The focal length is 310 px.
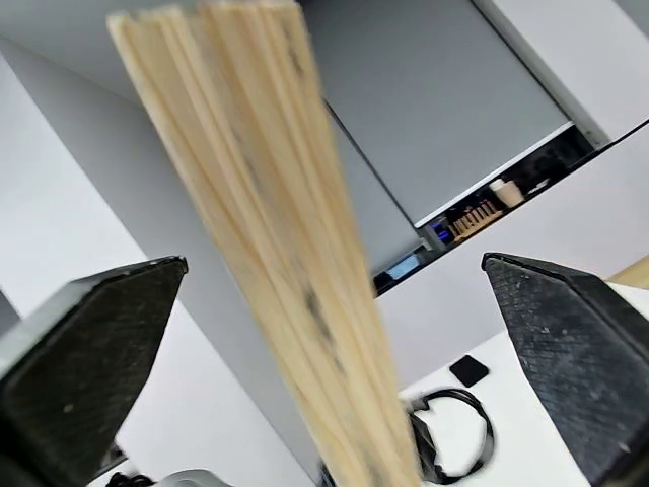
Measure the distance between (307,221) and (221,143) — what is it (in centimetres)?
3.2

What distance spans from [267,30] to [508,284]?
0.090m

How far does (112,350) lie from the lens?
0.065 metres

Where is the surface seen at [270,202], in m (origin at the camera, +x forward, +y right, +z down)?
(0.080, -0.016, -0.013)

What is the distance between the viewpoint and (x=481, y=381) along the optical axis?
77.1cm

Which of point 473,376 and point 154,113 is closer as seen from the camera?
point 154,113

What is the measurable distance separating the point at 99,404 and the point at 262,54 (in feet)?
0.281

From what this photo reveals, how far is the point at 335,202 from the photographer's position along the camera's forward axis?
9.3 cm

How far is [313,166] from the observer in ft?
0.281

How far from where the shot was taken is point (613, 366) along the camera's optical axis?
56 mm

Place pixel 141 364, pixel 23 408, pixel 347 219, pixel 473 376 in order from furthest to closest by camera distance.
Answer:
pixel 473 376
pixel 347 219
pixel 141 364
pixel 23 408

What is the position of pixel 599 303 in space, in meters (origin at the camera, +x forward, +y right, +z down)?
(0.060, 0.053, 0.010)

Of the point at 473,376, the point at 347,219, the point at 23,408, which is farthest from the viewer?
the point at 473,376

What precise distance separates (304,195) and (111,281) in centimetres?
4.9

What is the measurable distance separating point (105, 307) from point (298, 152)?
0.057 meters

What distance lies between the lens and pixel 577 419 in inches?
2.54

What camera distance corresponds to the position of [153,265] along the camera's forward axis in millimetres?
81

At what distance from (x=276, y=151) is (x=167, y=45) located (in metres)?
0.031

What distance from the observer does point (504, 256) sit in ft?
0.292

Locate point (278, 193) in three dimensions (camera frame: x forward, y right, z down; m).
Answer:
(0.080, -0.014, -0.016)

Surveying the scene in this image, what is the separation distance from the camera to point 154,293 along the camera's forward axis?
0.080 meters

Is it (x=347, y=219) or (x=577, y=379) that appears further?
(x=347, y=219)

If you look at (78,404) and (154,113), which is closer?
(78,404)
